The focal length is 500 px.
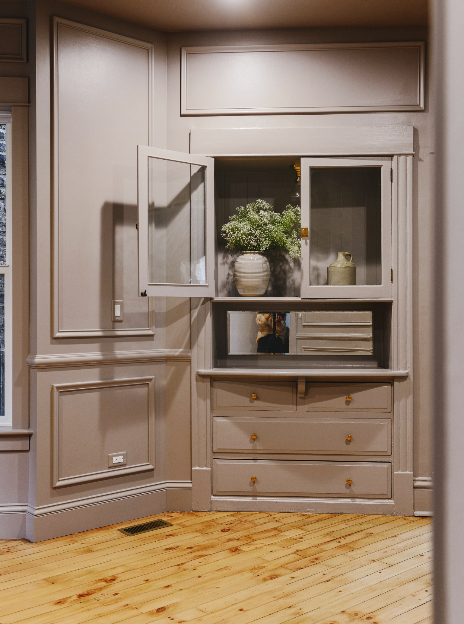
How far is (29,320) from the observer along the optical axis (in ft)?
9.11

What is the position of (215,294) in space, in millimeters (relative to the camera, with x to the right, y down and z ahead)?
(-107, -111, 3209)

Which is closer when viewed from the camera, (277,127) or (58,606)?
(58,606)

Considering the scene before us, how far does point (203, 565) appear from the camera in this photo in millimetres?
2375

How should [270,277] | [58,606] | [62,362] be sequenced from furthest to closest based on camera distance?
[270,277]
[62,362]
[58,606]

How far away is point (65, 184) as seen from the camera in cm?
277

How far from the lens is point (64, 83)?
9.07 feet

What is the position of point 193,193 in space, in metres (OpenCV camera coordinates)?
(-0.23, -0.70, 2.95)

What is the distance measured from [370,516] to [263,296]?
1.48 meters

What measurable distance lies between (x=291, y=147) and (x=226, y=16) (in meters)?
0.84

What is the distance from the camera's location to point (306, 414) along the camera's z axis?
10.0 ft

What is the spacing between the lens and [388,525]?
287 centimetres

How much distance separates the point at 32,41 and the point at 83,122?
0.48 metres

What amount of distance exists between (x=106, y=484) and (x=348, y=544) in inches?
54.2

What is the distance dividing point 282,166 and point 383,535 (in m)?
2.30

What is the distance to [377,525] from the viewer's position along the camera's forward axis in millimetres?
2865

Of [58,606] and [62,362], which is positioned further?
[62,362]

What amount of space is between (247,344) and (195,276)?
2.22 feet

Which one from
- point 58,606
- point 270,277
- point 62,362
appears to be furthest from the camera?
point 270,277

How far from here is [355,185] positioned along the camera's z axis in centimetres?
308

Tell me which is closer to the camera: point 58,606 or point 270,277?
point 58,606

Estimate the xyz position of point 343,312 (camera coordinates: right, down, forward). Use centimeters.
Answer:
(73, 0, 329)

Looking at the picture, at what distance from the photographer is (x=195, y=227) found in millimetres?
2943
